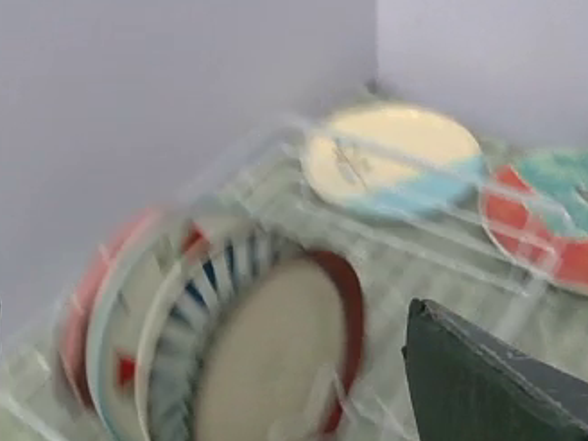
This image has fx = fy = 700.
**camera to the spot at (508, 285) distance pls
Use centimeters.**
70.3 centimeters.

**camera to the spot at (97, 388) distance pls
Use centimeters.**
47.9 centimeters.

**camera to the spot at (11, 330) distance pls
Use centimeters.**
68.7 centimeters.

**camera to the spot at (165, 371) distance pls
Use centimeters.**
47.2 centimeters.

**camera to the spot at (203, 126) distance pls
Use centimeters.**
78.0 centimeters.

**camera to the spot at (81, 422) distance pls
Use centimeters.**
61.5 centimeters.

